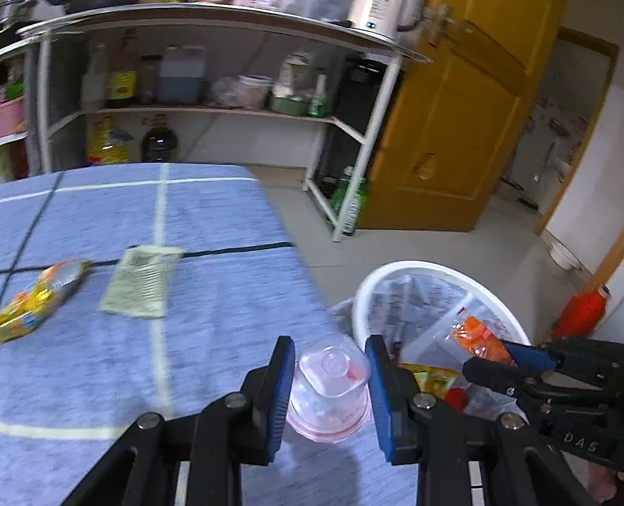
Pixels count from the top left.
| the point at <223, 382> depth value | 17.0 cm |
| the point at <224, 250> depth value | 27.2 cm |
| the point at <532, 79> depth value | 93.9 cm |
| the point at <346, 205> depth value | 103.0 cm |
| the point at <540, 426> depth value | 9.0 cm |
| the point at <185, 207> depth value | 31.3 cm |
